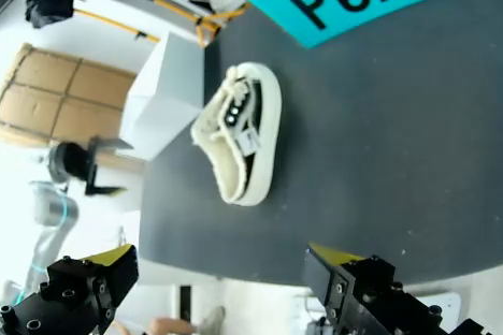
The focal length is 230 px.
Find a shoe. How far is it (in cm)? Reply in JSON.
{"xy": [242, 133], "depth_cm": 33.0}
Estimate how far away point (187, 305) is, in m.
1.66
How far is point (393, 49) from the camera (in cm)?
20.7
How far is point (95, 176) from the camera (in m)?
0.44
